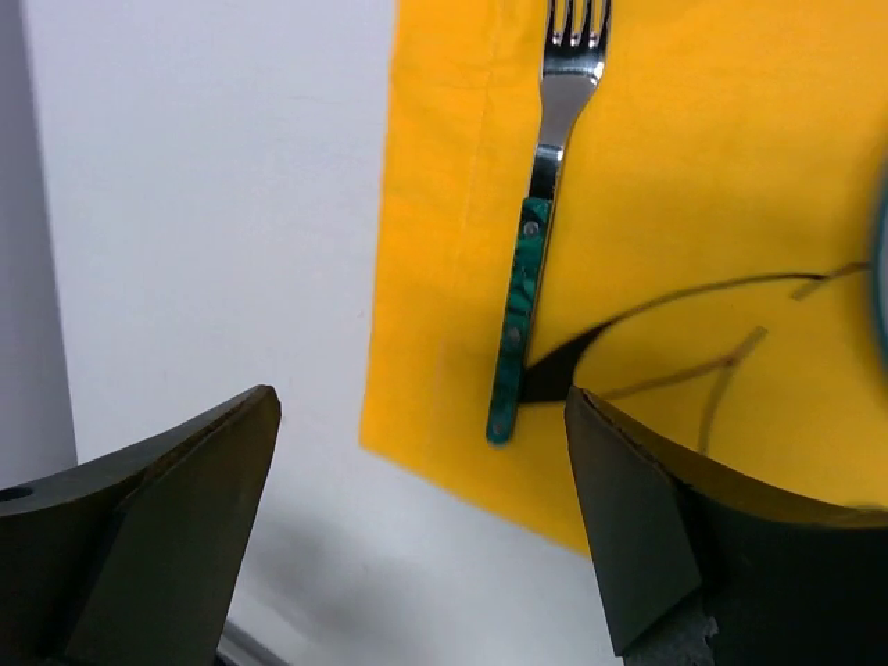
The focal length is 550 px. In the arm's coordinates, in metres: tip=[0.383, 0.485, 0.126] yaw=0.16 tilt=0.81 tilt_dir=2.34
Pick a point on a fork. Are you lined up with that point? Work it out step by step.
Fork: at (534, 236)
Spot straight below the gripper: (552, 329)
Offset right in the picture ≈ -0.007 m
Offset up in the picture ≈ 0.039 m
Picture right, in the arm's axes = (cos(yaw), sin(yaw)) = (cos(0.16), sin(0.16)) = (0.987, 0.159)
Picture up, in the arm's axes = (-sin(yaw), cos(yaw)) = (-0.159, 0.987)
Move = offset right × picture right + offset up × picture up = -0.007 × (0.987, 0.159) + 0.039 × (-0.159, 0.987) = (-0.013, 0.037) m
Goal = tip + move = (0.383, 0.485) + (-0.013, 0.037) = (0.370, 0.522) m
Length of the move = √((-0.013)² + 0.037²) = 0.039 m
Lined up (within 0.02 m)? 0.039 ≥ 0.02, so no
